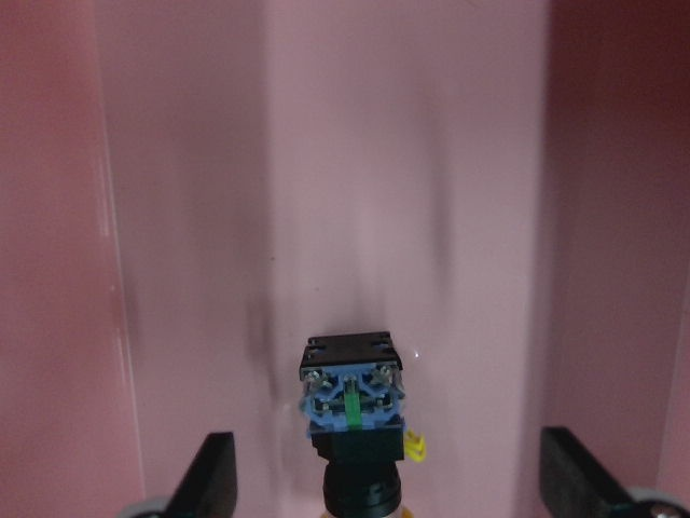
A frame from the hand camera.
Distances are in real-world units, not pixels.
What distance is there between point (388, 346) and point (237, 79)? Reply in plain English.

The actual distance between point (388, 346) and point (237, 79) is close to 0.107 meters.

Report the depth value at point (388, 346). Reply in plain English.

Point (388, 346) appears at a camera distance of 0.176 meters.

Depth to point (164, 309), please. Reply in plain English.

Point (164, 309) sits 0.190 meters from the camera.

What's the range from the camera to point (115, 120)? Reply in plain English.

Measured from the camera, point (115, 120) is 0.175 meters away.

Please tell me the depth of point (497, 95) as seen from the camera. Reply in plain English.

In camera coordinates, point (497, 95) has a depth of 0.174 meters.

